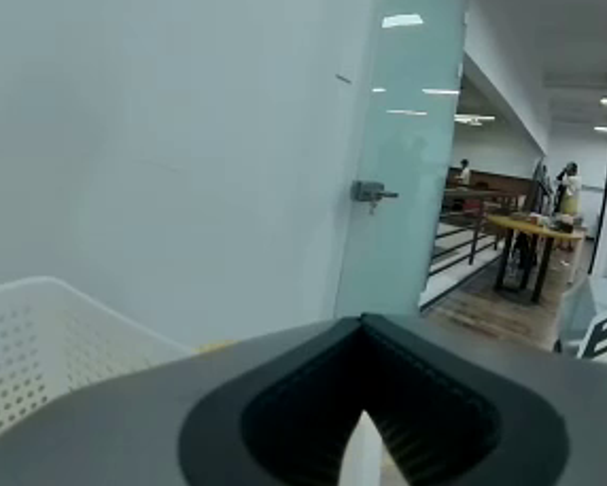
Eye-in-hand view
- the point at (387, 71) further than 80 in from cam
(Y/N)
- N
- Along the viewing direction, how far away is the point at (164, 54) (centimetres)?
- Approximately 65.4 cm
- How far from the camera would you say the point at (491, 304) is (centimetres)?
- Approximately 295.1 cm
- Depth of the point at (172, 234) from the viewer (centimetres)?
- Approximately 84.9 cm
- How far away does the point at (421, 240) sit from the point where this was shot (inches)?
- Approximately 68.5 in
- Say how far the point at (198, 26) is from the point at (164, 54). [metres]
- Approximately 0.115 m
